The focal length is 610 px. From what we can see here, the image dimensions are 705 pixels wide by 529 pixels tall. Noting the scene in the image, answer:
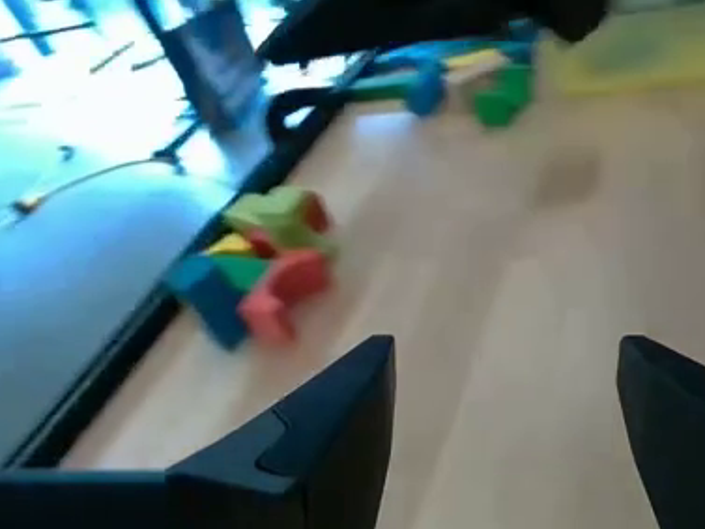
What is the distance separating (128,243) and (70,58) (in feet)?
7.35

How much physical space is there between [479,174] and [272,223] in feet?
0.56

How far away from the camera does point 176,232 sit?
238.7cm

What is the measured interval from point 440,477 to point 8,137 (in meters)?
4.14

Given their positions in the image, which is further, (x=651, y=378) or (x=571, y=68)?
(x=571, y=68)

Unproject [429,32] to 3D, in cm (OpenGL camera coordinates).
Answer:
(2.6, 7.6, -19.8)

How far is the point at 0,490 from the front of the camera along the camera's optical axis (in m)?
0.04

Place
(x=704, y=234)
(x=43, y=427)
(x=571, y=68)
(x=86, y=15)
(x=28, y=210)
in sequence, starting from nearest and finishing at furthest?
1. (x=704, y=234)
2. (x=43, y=427)
3. (x=571, y=68)
4. (x=28, y=210)
5. (x=86, y=15)

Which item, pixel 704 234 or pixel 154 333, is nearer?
pixel 704 234

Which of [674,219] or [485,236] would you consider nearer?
[674,219]

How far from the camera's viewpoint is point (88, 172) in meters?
3.09

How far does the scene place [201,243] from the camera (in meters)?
0.51

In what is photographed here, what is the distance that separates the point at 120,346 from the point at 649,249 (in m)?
0.36

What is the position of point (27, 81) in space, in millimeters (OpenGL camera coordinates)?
(-2125, 1214, -4331)

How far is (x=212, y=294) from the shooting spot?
40.5 centimetres

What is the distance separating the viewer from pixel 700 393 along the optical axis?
7.5 centimetres

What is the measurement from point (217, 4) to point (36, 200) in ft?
4.07

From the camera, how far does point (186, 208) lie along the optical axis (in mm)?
2505

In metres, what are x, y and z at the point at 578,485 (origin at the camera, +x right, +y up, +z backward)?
(0.105, -0.103, -0.269)

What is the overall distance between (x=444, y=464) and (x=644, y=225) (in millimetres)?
207

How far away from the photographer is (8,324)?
89.78 inches

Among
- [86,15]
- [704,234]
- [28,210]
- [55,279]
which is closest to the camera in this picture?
[704,234]

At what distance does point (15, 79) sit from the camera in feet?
14.39
